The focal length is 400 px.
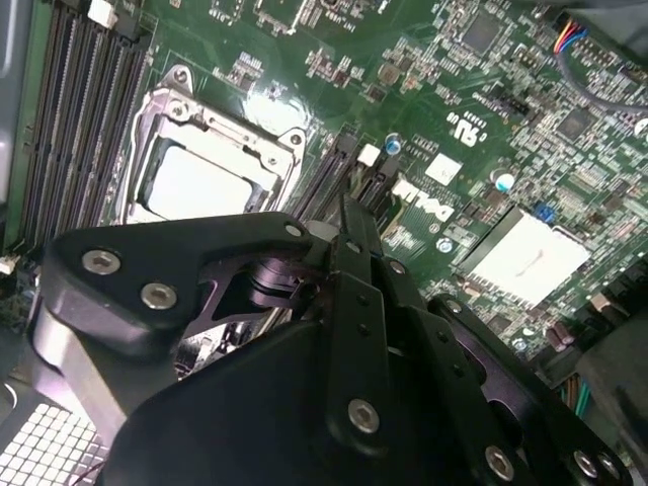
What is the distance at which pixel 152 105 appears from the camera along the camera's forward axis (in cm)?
17.6

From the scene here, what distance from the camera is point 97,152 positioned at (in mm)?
191

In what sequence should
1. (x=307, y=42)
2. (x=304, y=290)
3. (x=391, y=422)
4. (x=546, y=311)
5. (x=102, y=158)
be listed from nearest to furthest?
(x=391, y=422)
(x=304, y=290)
(x=307, y=42)
(x=102, y=158)
(x=546, y=311)

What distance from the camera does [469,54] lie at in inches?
6.35

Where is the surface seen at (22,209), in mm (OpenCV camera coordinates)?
(-159, -16, 211)

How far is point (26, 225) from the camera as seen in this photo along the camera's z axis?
0.216 meters

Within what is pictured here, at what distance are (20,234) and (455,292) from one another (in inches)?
9.56

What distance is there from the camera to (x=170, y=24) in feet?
0.531

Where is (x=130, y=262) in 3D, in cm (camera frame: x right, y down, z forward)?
(-3.7, 0.4, 7.6)

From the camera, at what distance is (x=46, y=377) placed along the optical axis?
7.9 centimetres

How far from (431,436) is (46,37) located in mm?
202

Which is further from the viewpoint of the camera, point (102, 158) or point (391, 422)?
point (102, 158)

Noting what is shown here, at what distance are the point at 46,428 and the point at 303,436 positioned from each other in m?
0.246

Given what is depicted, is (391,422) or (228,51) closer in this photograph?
(391,422)

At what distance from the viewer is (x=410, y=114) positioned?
17.5 centimetres

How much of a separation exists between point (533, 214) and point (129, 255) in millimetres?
182

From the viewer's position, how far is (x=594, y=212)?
0.195 metres

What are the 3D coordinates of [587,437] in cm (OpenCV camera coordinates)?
(6.1, 4.5, 9.1)

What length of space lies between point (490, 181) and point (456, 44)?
0.065m

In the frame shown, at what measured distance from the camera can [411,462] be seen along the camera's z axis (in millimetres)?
65

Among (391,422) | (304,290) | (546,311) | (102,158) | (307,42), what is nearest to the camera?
(391,422)

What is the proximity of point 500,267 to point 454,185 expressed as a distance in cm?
5.0

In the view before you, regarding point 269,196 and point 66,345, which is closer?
point 66,345
